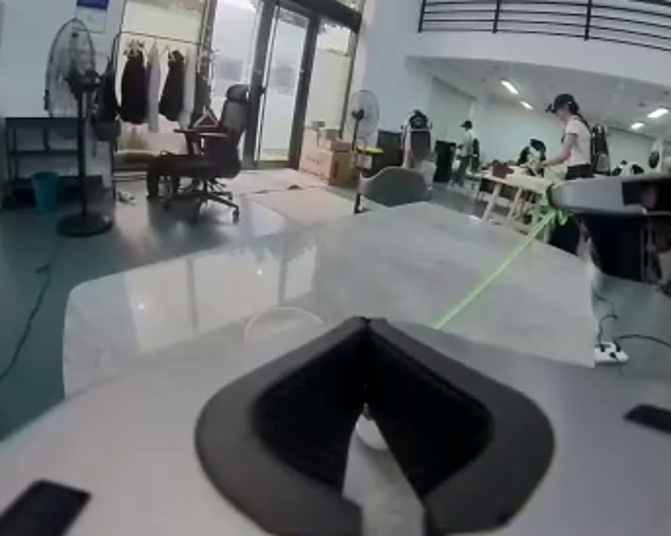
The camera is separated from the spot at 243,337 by 0.41 m.
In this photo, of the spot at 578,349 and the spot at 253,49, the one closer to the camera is the spot at 578,349.
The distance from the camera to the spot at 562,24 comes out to 2.62 m.
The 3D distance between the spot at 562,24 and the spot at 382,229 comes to 4.96 m.
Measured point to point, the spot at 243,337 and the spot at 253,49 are 3.89 m apart.
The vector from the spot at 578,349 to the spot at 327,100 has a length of 4.61 m.
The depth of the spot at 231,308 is 0.46 m.
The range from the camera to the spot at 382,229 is 0.82 m.
